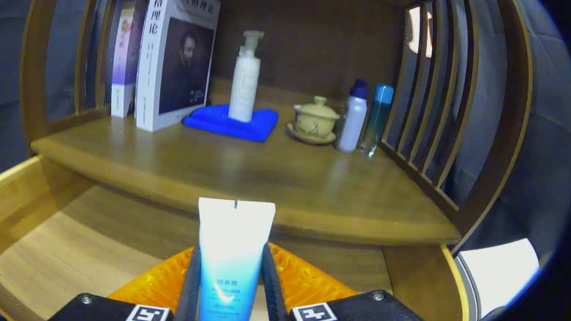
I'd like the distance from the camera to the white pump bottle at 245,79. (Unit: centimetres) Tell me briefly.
The white pump bottle at 245,79 lies at roughly 37.6 cm from the camera.
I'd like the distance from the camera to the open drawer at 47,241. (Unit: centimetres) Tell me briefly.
The open drawer at 47,241 lies at roughly 17.0 cm from the camera.
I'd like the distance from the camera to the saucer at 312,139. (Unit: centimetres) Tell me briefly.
The saucer at 312,139 lies at roughly 39.2 cm from the camera.
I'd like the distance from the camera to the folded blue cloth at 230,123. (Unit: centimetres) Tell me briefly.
The folded blue cloth at 230,123 lies at roughly 36.2 cm from the camera.
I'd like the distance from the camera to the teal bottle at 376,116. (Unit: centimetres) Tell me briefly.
The teal bottle at 376,116 lies at roughly 40.8 cm from the camera.
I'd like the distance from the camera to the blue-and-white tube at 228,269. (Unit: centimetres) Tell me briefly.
The blue-and-white tube at 228,269 lies at roughly 11.9 cm from the camera.
